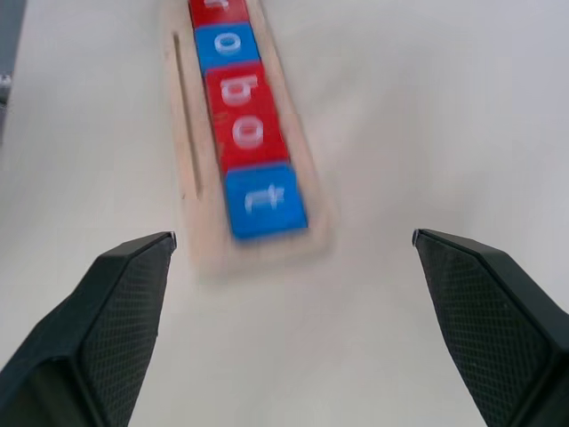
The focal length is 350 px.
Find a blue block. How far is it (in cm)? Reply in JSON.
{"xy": [265, 206], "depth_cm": 14.9}
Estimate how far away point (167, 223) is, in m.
0.155
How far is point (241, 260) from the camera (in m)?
0.149
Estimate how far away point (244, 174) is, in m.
0.154
